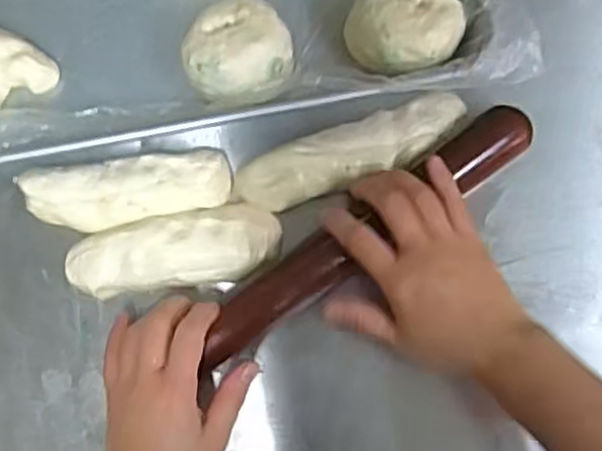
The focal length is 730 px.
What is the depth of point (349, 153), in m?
0.52
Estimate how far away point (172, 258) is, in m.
0.52
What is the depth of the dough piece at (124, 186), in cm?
54.1
